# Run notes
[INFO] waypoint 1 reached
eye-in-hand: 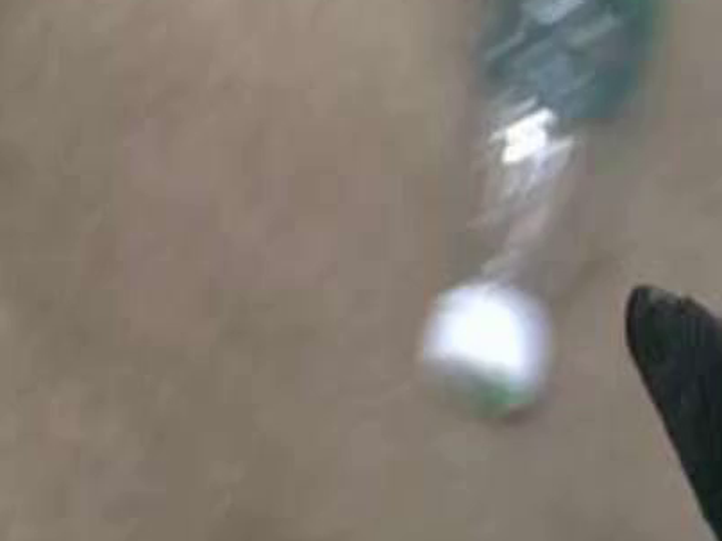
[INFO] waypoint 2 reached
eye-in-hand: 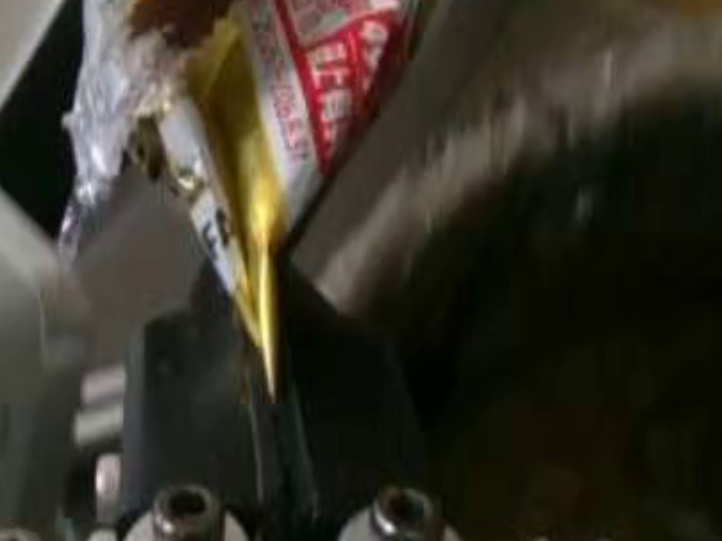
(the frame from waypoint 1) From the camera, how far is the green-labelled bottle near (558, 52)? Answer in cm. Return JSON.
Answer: {"value_cm": 33.7}
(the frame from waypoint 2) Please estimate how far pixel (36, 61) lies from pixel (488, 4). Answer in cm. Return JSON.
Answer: {"value_cm": 46.8}
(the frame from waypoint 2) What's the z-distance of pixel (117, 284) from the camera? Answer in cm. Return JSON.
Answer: {"value_cm": 75.6}
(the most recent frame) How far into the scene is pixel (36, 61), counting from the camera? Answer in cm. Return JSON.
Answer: {"value_cm": 65.9}
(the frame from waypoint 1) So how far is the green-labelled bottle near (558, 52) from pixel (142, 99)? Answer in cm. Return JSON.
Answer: {"value_cm": 15.5}
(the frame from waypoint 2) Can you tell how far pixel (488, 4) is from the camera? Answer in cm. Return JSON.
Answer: {"value_cm": 92.7}
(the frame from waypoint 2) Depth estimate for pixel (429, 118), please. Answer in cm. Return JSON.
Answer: {"value_cm": 90.0}
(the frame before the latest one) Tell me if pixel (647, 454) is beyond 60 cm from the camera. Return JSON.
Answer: {"value": false}
